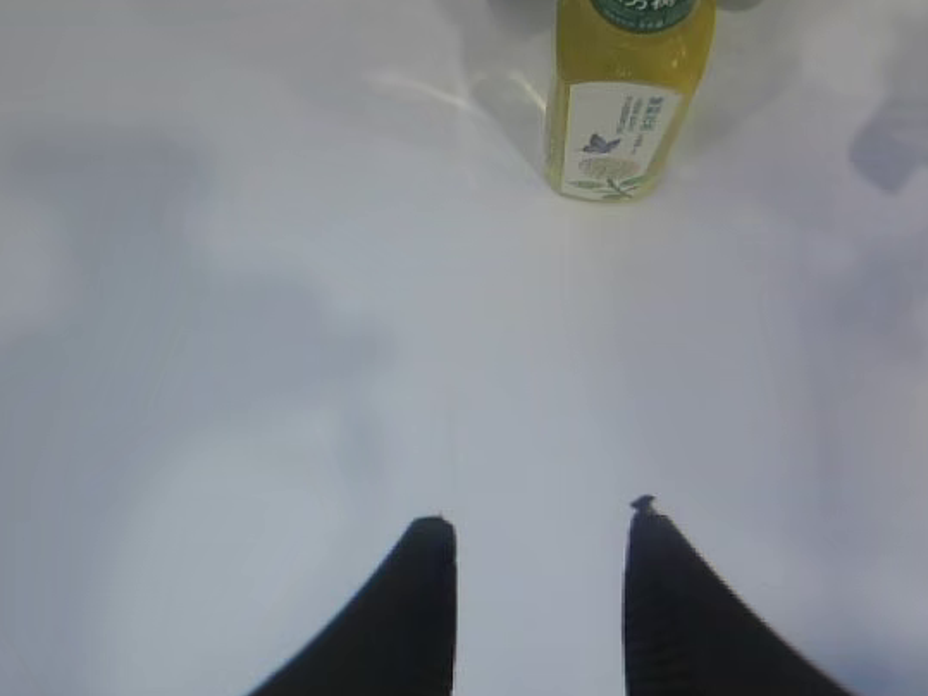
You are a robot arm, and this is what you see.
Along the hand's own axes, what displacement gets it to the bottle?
Right 3.6 centimetres, up 7.2 centimetres and forward 22.6 centimetres.
